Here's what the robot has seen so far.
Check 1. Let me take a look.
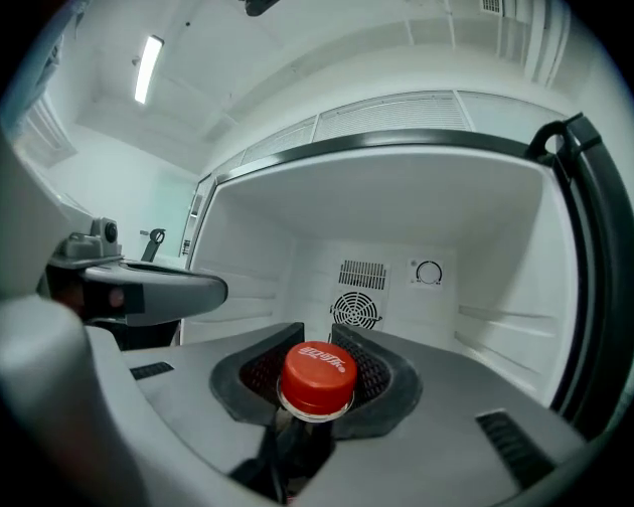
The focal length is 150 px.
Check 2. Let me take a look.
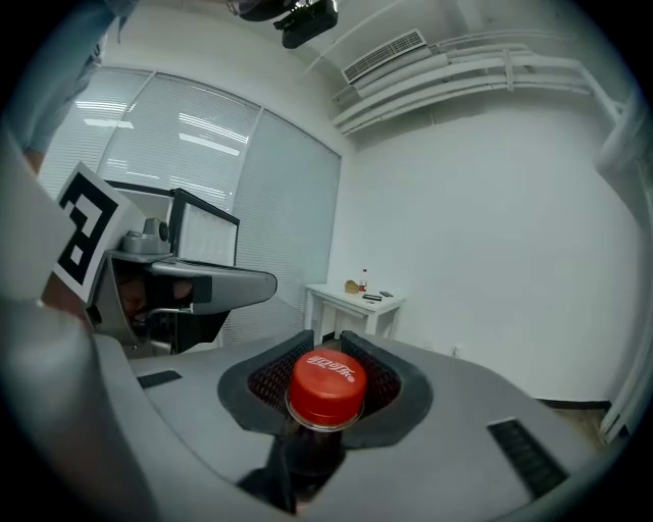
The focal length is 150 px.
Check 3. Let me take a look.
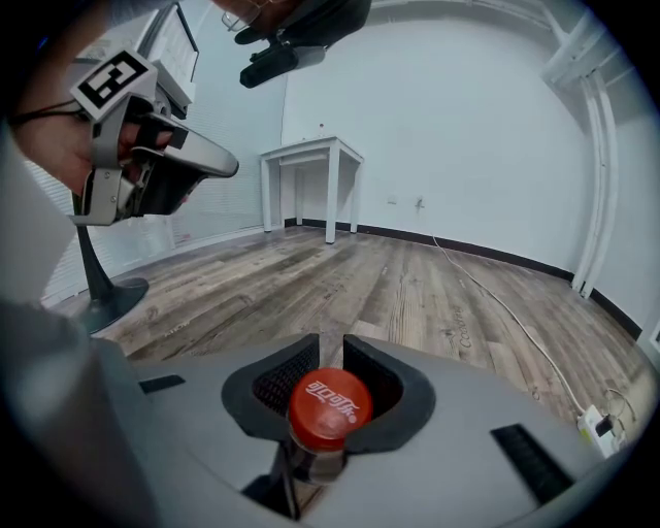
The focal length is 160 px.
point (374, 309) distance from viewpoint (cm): 46.5
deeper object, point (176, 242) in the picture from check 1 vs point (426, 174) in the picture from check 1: point (176, 242) in the picture from check 1
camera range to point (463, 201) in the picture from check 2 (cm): 103.2
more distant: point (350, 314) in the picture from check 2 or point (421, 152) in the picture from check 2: point (350, 314) in the picture from check 2
